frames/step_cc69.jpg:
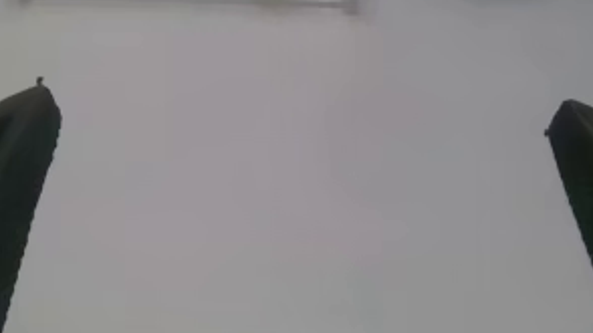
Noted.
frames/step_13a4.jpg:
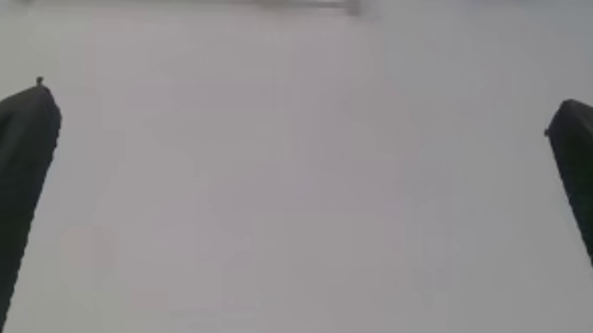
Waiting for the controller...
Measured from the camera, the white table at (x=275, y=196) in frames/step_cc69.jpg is 32.0 cm away.
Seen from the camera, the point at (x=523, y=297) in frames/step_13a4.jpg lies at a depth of 28.7 cm.
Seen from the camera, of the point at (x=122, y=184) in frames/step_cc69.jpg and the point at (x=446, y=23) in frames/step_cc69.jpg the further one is the point at (x=446, y=23) in frames/step_cc69.jpg.
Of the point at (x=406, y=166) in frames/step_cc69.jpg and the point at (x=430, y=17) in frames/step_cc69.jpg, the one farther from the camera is the point at (x=430, y=17) in frames/step_cc69.jpg.
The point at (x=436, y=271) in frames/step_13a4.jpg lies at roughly 29.3 cm from the camera.
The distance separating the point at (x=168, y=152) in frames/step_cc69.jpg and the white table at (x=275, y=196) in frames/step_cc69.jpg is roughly 6.3 cm.
